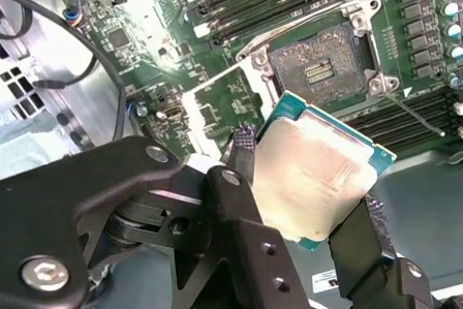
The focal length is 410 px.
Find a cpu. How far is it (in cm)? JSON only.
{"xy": [319, 174], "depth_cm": 14.3}
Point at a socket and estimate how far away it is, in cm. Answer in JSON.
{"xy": [327, 59], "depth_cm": 28.5}
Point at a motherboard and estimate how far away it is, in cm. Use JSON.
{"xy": [253, 9], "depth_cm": 26.8}
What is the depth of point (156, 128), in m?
0.321
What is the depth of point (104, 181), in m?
0.085
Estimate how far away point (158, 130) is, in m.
0.322
